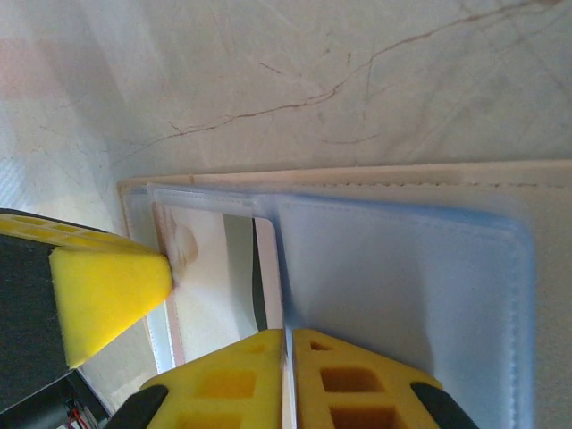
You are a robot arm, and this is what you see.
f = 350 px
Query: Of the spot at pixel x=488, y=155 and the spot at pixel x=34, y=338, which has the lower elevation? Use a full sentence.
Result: Of the spot at pixel x=488, y=155 and the spot at pixel x=34, y=338, the spot at pixel x=488, y=155 is lower.
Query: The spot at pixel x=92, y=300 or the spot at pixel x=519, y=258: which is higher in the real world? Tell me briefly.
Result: The one that's higher is the spot at pixel x=92, y=300.
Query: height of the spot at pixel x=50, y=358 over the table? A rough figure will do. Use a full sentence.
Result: Relative to the table, the height of the spot at pixel x=50, y=358 is 5 cm.
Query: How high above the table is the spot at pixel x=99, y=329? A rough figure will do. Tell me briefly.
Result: The spot at pixel x=99, y=329 is 3 cm above the table.
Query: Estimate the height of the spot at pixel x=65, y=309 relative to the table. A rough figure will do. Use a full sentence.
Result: Measured up from the table, the spot at pixel x=65, y=309 is at 4 cm.
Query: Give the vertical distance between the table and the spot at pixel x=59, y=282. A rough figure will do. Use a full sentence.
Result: Relative to the table, the height of the spot at pixel x=59, y=282 is 4 cm.
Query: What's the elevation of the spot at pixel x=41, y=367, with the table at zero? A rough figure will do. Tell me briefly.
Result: The spot at pixel x=41, y=367 is 5 cm above the table.
